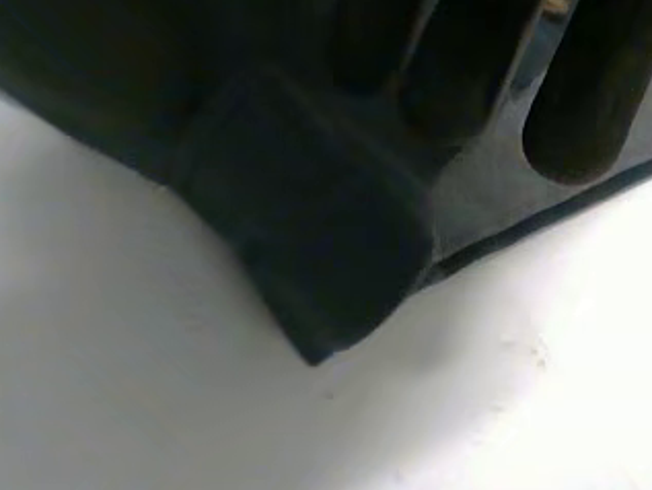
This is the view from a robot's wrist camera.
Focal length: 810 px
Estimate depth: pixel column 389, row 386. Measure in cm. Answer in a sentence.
Pixel column 389, row 386 is at a depth of 14.2 centimeters.
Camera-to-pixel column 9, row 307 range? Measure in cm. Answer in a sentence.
From the viewpoint of this photo, pixel column 9, row 307 is 11.6 centimeters away.
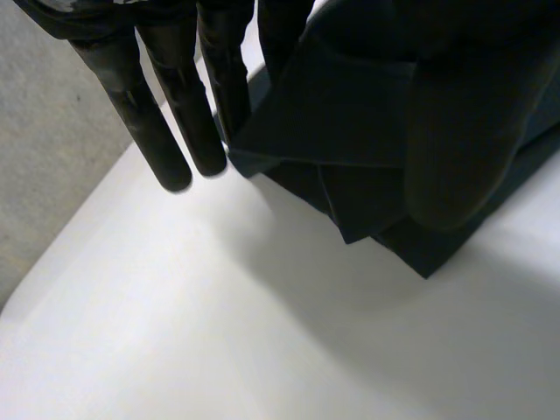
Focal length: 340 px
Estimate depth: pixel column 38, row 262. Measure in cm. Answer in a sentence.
Pixel column 38, row 262 is at a depth of 54.5 centimeters.
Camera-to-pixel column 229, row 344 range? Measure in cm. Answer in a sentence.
From the viewpoint of this photo, pixel column 229, row 344 is 19.4 centimeters away.
